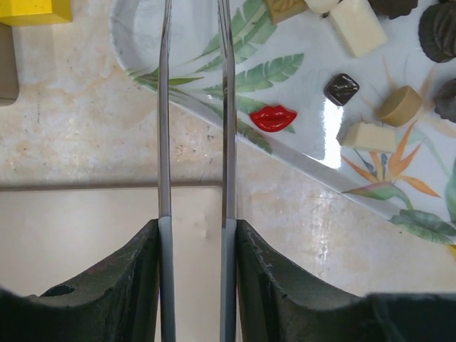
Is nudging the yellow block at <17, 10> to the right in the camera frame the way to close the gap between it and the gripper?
yes
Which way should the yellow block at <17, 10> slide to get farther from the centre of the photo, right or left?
left
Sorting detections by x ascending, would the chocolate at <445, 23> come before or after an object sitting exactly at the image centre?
after
